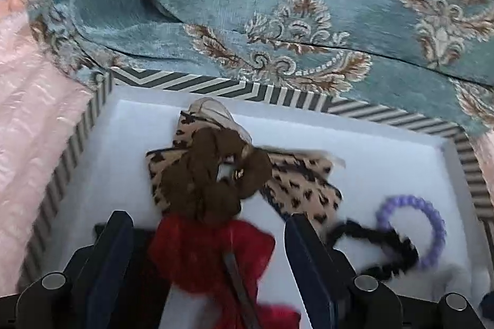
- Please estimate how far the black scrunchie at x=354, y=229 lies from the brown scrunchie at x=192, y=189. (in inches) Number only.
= 4.6
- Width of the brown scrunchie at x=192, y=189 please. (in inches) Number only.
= 1.7
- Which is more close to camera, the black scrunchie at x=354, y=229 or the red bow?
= red bow
